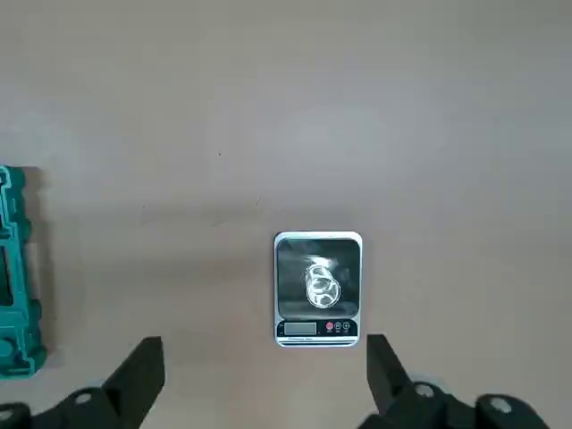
how far do the fingers have to go forward to get to the small measuring cup
(Unit: cm) No need to be exact. Answer in JSON.
Answer:
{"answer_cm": 40}
How far must I translate sideways so my jaws align with the small measuring cup? (Unit: cm) No need to be exact. Answer in JSON. Use signs: + is right.
Answer:
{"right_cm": 6}
